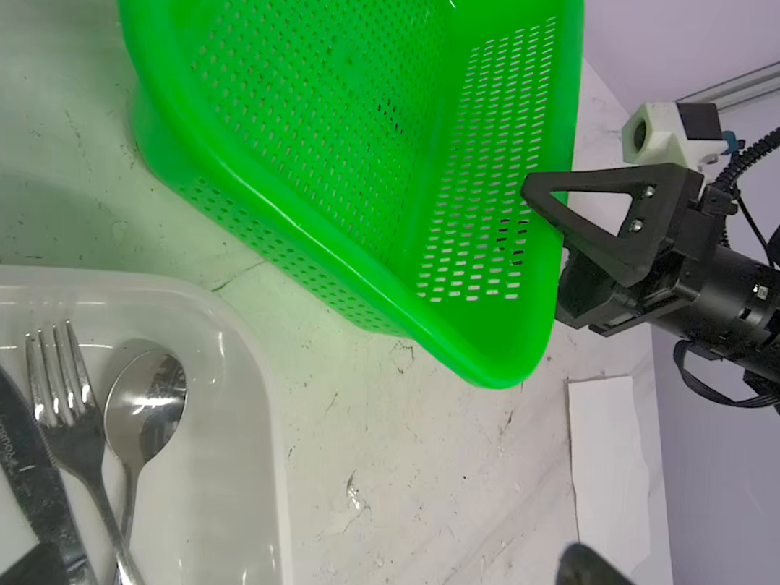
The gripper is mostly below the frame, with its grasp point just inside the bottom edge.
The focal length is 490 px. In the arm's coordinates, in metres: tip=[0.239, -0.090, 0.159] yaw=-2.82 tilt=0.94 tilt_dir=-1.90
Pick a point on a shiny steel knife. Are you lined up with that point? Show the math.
Shiny steel knife: pixel (12, 439)
Spot straight below the gripper: (92, 495)
Error right in the image ~ -0.031 m
Error up in the image ~ 0.022 m
Image right, in the arm's axes = (cos(yaw), sin(yaw)) = (cos(-2.82), sin(-2.82)) = (-0.949, -0.316)
Image up, in the arm's axes = (-sin(yaw), cos(yaw)) = (0.316, -0.949)
Move = error right * image right + error up * image up = -0.031 * (-0.949, -0.316) + 0.022 * (0.316, -0.949) = (0.036, -0.011) m
New position = tip + move = (0.239, -0.090) + (0.036, -0.011) = (0.275, -0.101) m
Length of the move = sqrt(0.036**2 + (-0.011)**2) = 0.038 m
Lined up (within 0.02 m)? 0.038 >= 0.02, so no
